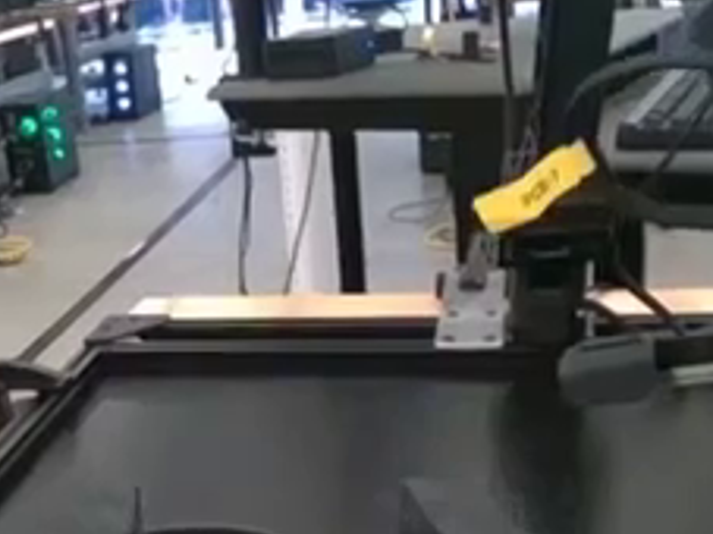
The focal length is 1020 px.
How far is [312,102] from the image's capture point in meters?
1.373

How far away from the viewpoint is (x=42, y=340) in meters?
3.475

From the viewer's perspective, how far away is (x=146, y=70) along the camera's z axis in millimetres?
6364

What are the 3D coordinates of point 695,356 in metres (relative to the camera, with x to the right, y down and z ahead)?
(0.116, 0.032, 0.377)

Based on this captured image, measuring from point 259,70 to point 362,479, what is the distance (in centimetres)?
91.4

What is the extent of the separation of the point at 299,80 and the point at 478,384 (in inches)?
29.87

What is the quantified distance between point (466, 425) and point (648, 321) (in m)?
0.204

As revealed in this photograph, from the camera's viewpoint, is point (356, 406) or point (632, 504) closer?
point (632, 504)

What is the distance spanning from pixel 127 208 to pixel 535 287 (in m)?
4.526

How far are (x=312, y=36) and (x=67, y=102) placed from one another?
4.747 metres

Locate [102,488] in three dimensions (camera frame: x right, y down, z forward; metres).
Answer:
(-0.171, 0.149, 0.659)

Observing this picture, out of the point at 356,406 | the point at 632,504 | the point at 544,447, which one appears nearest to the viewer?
the point at 632,504

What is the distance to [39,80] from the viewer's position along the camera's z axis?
223.45 inches

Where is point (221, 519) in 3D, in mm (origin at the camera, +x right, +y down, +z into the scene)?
(-84, 157, 618)

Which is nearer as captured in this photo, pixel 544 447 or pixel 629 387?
pixel 629 387

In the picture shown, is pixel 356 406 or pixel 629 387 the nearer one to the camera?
pixel 629 387

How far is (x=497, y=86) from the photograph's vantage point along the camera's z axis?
4.323ft

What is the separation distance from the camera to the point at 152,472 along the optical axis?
2.215ft

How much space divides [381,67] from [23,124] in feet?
15.211

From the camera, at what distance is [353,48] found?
4.741ft

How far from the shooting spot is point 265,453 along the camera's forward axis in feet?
2.288

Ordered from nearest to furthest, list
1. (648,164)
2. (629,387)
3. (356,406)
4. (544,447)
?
1. (629,387)
2. (544,447)
3. (356,406)
4. (648,164)

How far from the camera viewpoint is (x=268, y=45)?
1.433 m
